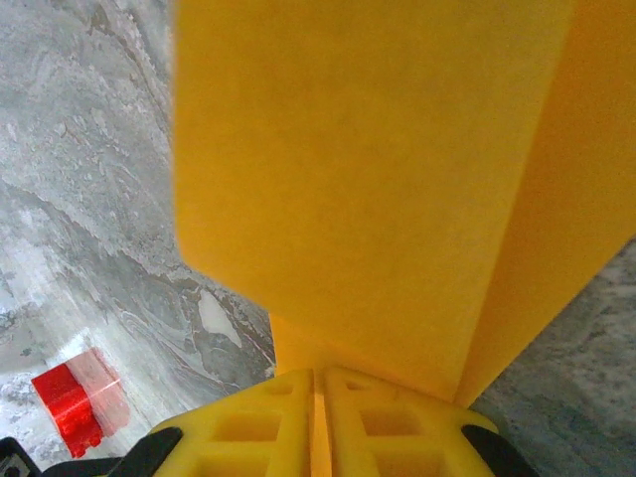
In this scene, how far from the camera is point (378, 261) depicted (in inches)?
2.71

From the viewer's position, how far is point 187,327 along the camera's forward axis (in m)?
0.144

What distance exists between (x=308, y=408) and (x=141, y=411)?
22.4 centimetres

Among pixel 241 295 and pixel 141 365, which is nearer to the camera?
pixel 241 295

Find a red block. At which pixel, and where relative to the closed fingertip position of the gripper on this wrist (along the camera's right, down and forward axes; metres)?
(75, 402), offset (-0.248, 0.131, 0.295)

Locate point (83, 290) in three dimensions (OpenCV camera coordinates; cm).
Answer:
(-14.3, 3.1, 23.4)

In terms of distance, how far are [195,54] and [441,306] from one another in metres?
0.071

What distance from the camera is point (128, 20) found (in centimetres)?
9.6

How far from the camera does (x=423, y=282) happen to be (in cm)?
6.4

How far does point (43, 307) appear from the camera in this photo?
0.376 meters

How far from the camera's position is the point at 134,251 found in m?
0.151

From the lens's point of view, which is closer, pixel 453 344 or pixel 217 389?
pixel 453 344

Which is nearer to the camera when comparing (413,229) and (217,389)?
(413,229)

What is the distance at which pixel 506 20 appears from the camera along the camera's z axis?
0.045 m

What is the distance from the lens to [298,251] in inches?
3.24

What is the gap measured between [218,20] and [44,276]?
318 mm

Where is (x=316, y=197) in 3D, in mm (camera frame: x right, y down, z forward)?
(-1, -8, 73)
